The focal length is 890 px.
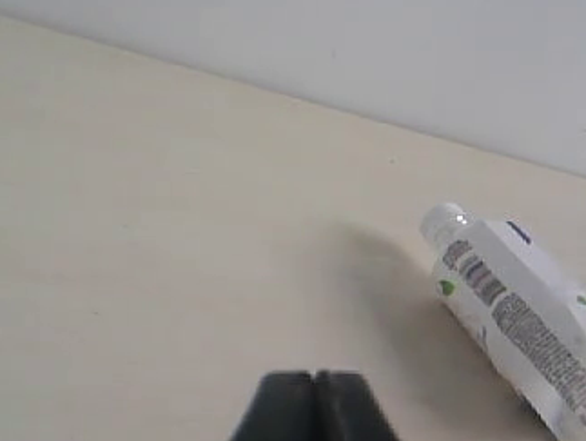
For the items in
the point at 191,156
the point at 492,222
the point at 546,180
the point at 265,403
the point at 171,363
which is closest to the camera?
the point at 265,403

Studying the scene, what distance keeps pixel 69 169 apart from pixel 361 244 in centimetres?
18.4

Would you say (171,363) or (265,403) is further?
(171,363)

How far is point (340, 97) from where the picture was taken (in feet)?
2.367

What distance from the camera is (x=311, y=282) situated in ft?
1.667

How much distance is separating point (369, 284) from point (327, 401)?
1.394 ft

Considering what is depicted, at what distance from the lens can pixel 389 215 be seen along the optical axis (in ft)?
1.995

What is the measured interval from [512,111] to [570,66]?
2.32 inches

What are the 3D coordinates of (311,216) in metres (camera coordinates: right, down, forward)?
(0.012, -0.002, 0.567)

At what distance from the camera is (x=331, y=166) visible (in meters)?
0.636

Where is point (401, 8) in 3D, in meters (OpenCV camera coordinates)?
(0.084, -0.163, 0.681)

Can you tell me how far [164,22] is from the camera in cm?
66.4

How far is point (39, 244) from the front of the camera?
449 mm

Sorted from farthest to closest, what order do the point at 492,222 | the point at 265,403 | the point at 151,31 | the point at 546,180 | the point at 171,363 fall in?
the point at 546,180, the point at 151,31, the point at 492,222, the point at 171,363, the point at 265,403

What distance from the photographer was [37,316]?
40.7 centimetres

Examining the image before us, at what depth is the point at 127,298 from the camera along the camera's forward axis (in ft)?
1.440

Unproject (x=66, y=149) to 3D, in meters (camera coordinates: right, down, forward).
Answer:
(-0.133, -0.042, 0.526)

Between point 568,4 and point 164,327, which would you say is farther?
point 568,4

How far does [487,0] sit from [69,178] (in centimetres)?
36.2

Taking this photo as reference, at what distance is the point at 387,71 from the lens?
0.713 m

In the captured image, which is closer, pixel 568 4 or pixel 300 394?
pixel 300 394

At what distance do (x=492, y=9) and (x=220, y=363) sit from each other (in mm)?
401

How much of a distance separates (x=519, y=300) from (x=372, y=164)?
0.715ft
